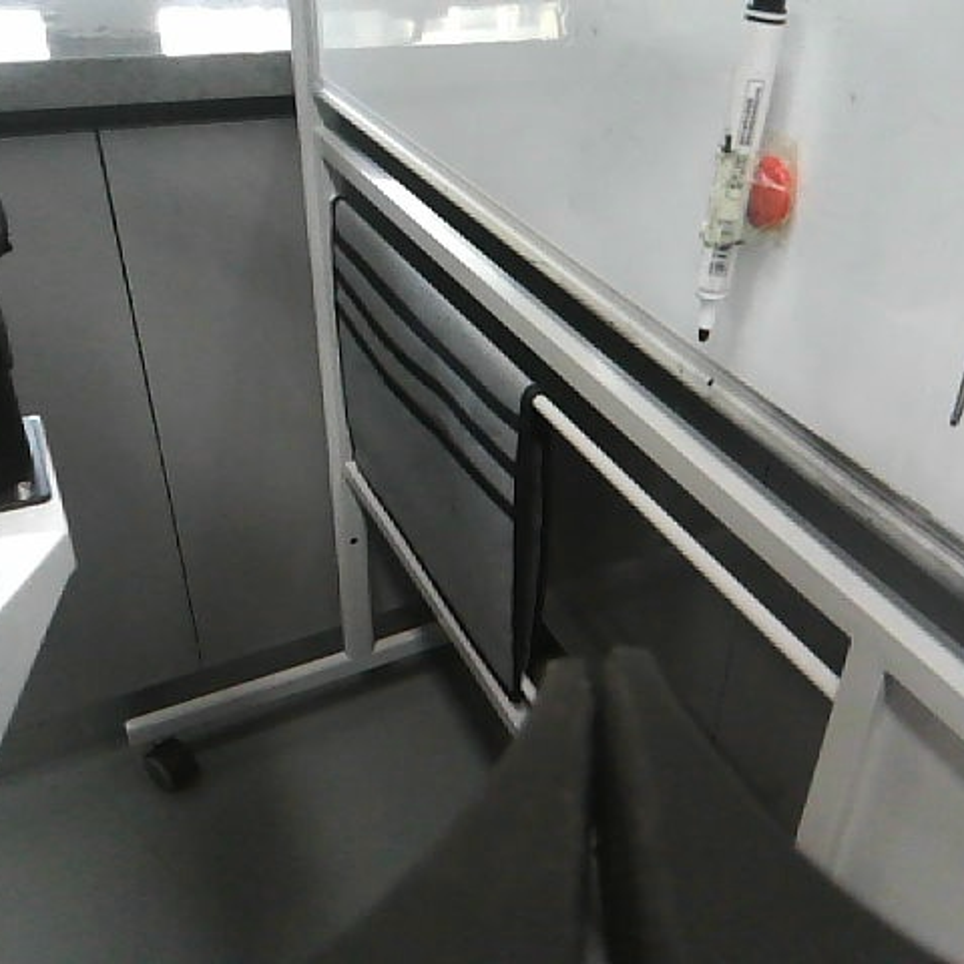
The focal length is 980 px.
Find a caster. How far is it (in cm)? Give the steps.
Location: (165, 760)
Endpoints: (159, 742), (183, 790)
Size in the image = √((183 - 159)² + (790 - 742)²) = 54 px
Real size ≈ 7.0 cm
Distance from the camera = focal length × real size / size in the image = 980 × 7.0 / 54 = 127.0 cm
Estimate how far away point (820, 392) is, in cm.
39.9
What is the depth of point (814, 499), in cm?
42.1
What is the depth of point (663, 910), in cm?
6.6
